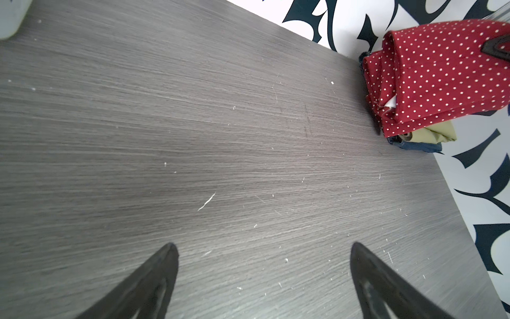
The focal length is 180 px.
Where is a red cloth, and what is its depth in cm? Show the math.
Location: (447, 81)
Endpoints: (431, 24), (449, 119)
Apparent size = sqrt((449 - 431)^2 + (119 - 24)^2) = 97 px
Physical size: about 18.3 cm
Depth = focal length * physical size / apparent size = 180 * 18.3 / 97 = 34.0 cm
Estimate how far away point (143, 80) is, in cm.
20.3
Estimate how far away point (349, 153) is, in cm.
34.0
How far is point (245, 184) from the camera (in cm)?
21.8
